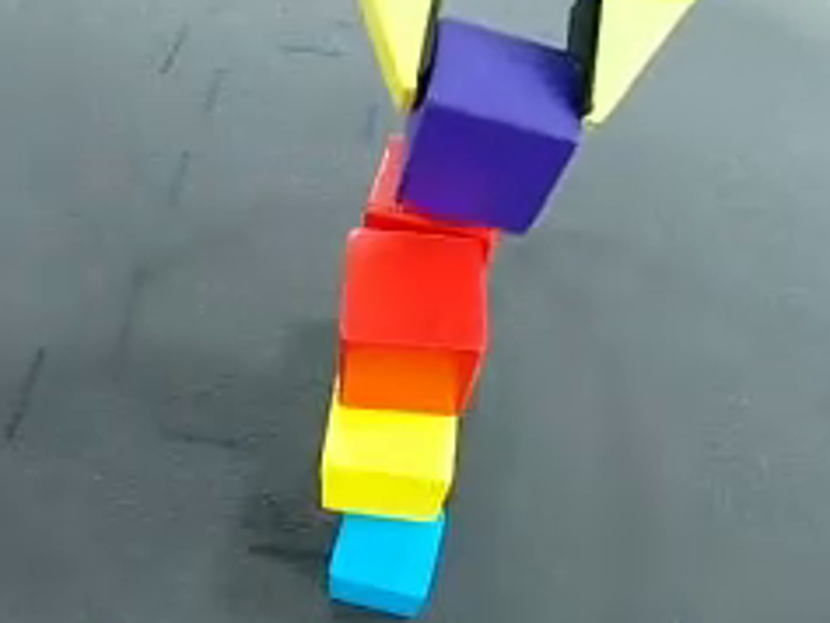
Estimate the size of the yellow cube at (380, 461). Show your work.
Actual size ≈ 3.1 cm
Endpoints: (322, 452), (454, 473)
Apparent size = sqrt((454 - 322)^2 + (473 - 452)^2) = 134 px
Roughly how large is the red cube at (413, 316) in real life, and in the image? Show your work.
Actual size ≈ 4.1 cm
Endpoints: (409, 411), (417, 232)
Apparent size = sqrt((417 - 409)^2 + (411 - 232)^2) = 179 px
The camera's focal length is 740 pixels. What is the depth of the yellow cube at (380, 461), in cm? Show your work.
Depth = focal length * actual size / apparent size = 740 * 3.1 / 134 = 17.1 cm
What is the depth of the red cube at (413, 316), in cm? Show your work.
Depth = focal length * actual size / apparent size = 740 * 4.1 / 179 = 16.9 cm
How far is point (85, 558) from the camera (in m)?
0.238
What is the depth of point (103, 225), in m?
0.308
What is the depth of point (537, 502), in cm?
26.7
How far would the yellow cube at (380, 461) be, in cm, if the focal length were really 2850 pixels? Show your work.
Depth = focal length * actual size / apparent size = 2850 * 3.1 / 134 = 65.9 cm
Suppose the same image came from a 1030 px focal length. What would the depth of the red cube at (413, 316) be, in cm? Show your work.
Depth = focal length * actual size / apparent size = 1030 * 4.1 / 179 = 23.6 cm
